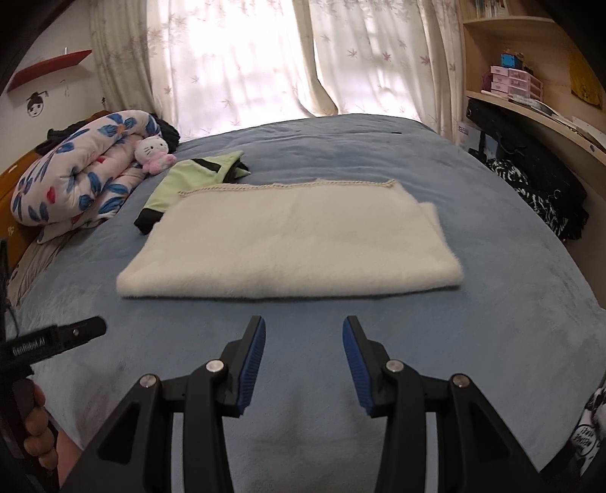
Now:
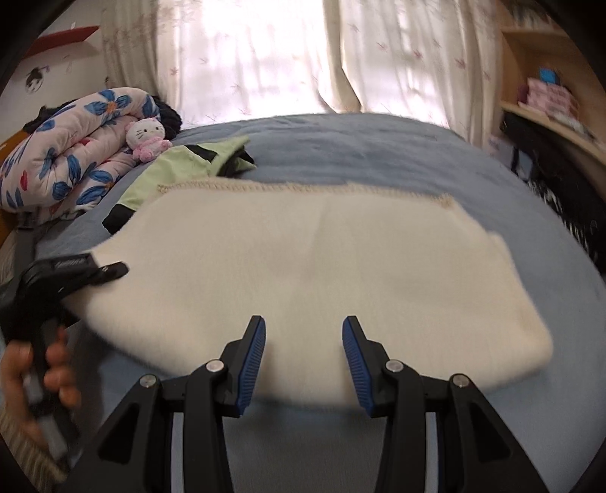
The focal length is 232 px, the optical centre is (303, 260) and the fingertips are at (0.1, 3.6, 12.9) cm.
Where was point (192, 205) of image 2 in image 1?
[208, 203]
